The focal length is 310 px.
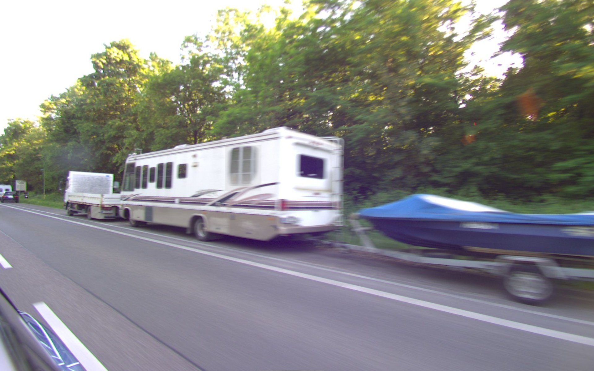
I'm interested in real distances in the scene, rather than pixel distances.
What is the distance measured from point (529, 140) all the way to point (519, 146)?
0.39 m

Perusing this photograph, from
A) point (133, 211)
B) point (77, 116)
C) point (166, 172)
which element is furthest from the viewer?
point (77, 116)

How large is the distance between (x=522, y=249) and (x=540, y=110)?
15.0 meters

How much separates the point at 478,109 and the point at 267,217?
12028 millimetres

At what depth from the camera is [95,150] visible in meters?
34.4

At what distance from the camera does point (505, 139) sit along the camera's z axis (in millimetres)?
13317

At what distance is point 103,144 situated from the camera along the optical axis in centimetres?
3407

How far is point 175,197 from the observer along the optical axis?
10828mm

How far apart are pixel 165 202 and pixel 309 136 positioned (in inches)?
249

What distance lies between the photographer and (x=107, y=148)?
33370 mm

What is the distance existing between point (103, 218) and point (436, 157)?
17.3 m

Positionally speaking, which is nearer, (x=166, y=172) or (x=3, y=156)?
(x=166, y=172)

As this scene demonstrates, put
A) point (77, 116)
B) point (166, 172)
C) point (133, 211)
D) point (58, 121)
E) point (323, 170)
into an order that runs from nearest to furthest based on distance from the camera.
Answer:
1. point (323, 170)
2. point (166, 172)
3. point (133, 211)
4. point (77, 116)
5. point (58, 121)

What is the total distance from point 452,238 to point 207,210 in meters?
6.80

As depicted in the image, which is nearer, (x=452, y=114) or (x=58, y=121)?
(x=452, y=114)

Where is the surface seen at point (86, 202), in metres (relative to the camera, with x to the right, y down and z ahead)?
(-11.35, 0.99, 17.01)

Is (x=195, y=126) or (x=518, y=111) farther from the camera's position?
(x=195, y=126)

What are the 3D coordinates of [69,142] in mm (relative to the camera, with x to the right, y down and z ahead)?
(-28713, -5303, 39723)

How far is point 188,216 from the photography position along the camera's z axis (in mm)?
10192

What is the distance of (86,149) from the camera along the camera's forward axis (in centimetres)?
3681

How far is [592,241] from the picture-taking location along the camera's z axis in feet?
13.5

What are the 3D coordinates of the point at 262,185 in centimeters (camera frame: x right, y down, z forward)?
(-76, 2, 788)

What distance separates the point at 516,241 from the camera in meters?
4.66
